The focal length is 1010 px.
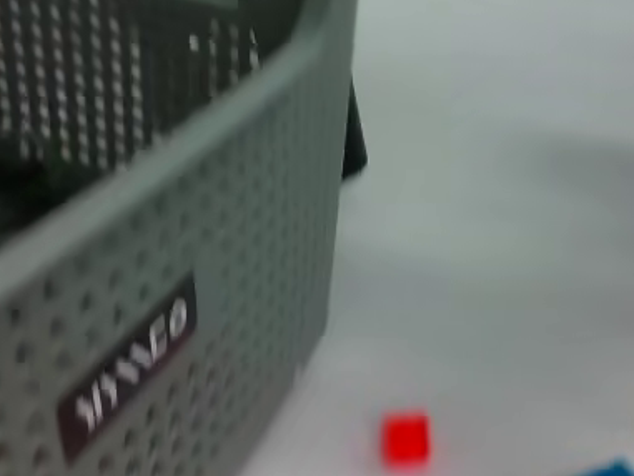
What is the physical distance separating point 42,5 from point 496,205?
9.76 inches

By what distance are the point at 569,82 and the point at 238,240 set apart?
0.433 meters

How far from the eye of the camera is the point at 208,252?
28.0cm

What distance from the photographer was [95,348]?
240 mm

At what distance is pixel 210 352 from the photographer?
11.75 inches

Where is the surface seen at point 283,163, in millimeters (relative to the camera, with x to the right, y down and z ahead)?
(-10, -23, 316)

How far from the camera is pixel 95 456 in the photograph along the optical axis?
254mm

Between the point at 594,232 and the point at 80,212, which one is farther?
the point at 594,232

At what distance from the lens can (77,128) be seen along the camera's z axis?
1.538ft

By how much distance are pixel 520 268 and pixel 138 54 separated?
20.3cm

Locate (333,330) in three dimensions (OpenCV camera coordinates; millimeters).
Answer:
(7, 40, 440)

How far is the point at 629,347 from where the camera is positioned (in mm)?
437

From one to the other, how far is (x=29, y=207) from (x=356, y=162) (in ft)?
0.518

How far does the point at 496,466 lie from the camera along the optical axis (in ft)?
1.229

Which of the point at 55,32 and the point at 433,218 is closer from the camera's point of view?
the point at 55,32

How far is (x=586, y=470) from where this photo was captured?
1.230 ft

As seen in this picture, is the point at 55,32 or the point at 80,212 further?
the point at 55,32

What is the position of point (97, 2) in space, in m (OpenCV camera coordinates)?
(-0.095, -0.102, 0.437)

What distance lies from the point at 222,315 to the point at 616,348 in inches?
8.19

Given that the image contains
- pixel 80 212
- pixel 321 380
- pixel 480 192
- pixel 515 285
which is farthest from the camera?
pixel 480 192

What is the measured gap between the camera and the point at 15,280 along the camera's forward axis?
195mm

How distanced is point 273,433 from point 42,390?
17.1 cm

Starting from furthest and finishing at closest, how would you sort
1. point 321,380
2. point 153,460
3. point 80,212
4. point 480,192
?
point 480,192, point 321,380, point 153,460, point 80,212
